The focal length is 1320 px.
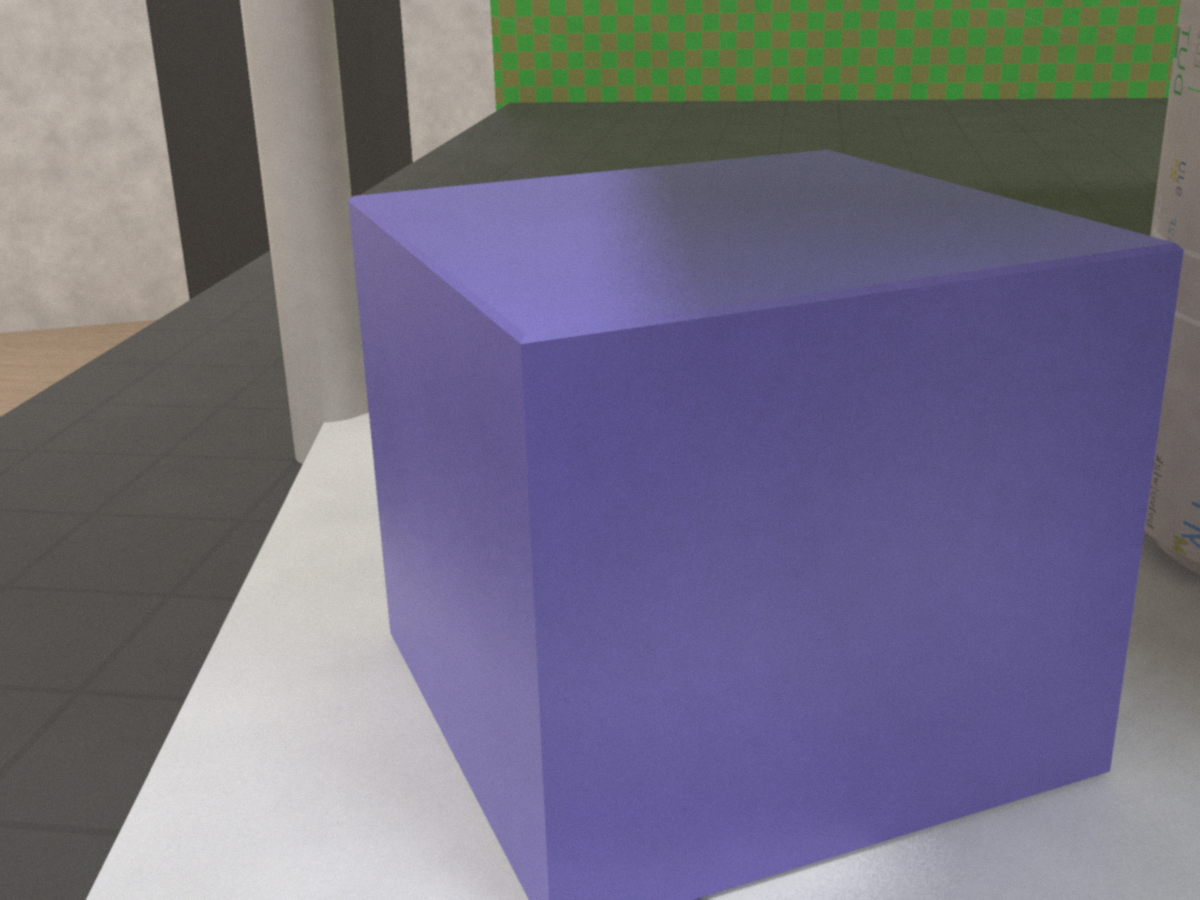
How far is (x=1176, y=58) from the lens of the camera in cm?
24.4

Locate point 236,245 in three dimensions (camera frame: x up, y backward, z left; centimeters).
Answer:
(23.9, -154.1, 42.5)

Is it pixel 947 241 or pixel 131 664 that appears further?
pixel 131 664

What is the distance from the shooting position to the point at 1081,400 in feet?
0.556

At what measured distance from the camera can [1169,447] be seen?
250mm

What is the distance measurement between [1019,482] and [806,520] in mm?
32

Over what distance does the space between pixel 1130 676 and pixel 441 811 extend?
117 mm

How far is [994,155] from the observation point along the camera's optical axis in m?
0.770

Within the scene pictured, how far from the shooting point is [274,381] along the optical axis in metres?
0.420

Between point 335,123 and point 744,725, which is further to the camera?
point 335,123

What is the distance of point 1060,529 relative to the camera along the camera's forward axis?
176mm

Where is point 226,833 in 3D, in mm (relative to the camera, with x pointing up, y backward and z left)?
(-55, -190, 54)

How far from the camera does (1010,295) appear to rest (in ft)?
0.523

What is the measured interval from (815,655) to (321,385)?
207 mm

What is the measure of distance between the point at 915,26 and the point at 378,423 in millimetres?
875

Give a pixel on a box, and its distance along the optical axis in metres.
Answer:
(756, 502), 0.156 metres

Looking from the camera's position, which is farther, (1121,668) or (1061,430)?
(1121,668)

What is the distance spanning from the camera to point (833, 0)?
3.250 feet
